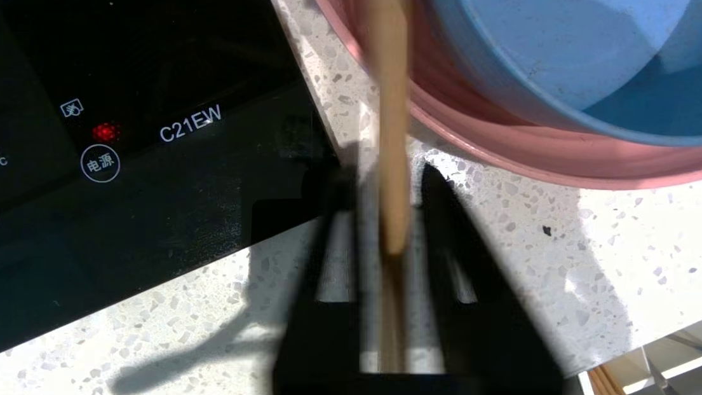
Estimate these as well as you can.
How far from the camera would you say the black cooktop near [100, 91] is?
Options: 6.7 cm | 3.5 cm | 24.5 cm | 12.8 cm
12.8 cm
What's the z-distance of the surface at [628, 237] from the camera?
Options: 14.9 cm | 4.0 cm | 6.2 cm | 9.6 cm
14.9 cm
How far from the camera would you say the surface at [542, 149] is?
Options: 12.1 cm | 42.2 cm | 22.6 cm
12.1 cm
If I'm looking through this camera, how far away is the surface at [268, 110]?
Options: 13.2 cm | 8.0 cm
13.2 cm
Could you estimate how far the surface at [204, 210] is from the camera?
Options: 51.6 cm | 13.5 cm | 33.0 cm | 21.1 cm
13.5 cm
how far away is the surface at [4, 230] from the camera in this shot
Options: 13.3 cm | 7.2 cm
13.3 cm
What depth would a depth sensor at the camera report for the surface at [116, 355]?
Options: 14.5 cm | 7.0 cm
14.5 cm
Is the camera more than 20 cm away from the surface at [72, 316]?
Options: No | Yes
No
